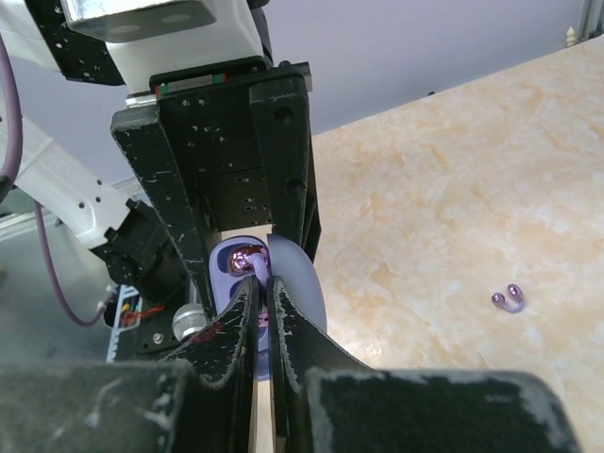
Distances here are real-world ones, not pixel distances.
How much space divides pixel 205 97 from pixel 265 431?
124 millimetres

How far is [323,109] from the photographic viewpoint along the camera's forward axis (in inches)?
30.35

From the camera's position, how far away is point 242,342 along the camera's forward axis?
0.087 metres

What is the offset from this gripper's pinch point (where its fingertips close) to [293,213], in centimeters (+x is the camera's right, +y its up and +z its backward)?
(1.0, 2.7, -3.1)

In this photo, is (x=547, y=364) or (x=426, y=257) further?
(x=426, y=257)

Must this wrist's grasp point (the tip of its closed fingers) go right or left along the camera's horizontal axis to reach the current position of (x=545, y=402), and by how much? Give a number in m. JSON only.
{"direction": "right", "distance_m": 0.033}

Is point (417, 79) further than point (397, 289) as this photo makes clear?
Yes

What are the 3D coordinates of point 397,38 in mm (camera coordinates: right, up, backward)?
(161, 318, -699)

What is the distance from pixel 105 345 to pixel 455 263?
18.40 inches

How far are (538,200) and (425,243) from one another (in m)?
0.144

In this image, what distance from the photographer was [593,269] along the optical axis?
43.5 cm

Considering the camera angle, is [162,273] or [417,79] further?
[417,79]

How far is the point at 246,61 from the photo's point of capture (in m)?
0.163

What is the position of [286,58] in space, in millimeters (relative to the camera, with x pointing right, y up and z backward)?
(-27, 284, -687)

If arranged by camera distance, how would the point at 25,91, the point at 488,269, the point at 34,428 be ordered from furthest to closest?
the point at 25,91, the point at 488,269, the point at 34,428

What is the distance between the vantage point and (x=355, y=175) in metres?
0.631

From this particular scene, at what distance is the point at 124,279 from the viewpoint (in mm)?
496

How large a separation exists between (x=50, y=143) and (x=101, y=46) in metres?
0.240

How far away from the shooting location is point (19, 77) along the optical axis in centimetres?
62.8

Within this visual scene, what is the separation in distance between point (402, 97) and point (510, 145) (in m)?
0.259

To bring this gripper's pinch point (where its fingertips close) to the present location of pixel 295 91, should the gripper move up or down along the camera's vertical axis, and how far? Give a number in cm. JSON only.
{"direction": "up", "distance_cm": 7.2}

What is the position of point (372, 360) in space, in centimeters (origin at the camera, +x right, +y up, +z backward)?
(7.4, -14.2, -43.4)

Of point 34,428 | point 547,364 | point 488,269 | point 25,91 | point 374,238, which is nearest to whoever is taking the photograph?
point 34,428

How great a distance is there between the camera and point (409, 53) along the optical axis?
721mm

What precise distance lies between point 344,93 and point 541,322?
1.657ft

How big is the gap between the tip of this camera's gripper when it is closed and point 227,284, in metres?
0.028

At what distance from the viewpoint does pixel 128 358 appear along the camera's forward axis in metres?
0.513
